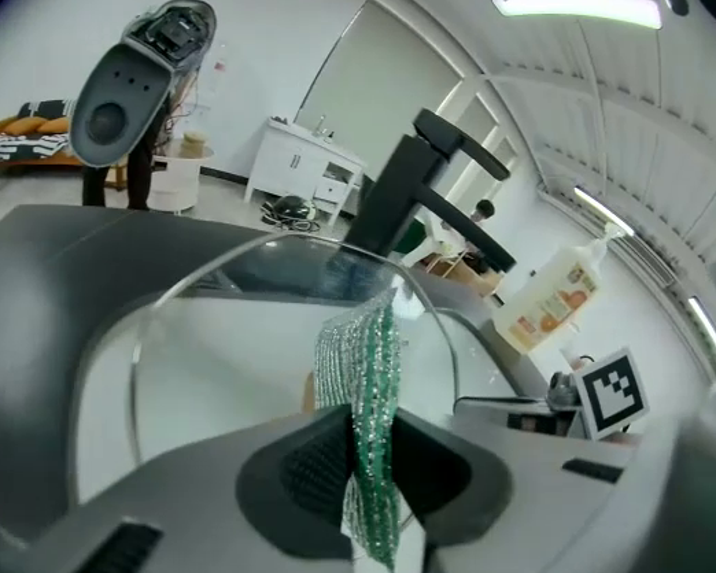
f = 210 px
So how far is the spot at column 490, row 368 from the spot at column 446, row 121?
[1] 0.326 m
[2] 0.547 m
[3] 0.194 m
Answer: 1
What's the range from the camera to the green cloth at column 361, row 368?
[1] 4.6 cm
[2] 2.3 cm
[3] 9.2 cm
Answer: 3
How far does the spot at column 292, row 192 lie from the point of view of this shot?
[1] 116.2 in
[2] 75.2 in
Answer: 2
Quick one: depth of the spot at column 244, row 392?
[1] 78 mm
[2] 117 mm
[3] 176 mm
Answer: 2
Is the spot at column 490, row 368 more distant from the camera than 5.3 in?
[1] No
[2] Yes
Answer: 2
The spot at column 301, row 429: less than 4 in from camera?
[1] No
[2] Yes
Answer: 2
